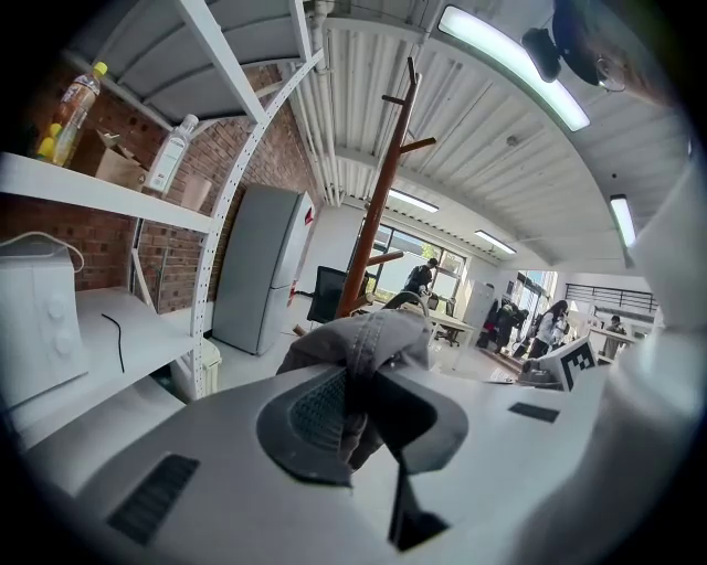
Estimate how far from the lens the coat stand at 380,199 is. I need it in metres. about 0.32 meters
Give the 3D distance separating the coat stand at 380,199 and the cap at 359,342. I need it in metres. about 0.31 meters
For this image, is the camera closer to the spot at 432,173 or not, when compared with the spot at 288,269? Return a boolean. false
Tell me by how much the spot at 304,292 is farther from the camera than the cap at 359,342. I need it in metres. about 4.15 meters
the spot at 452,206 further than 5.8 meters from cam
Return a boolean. false
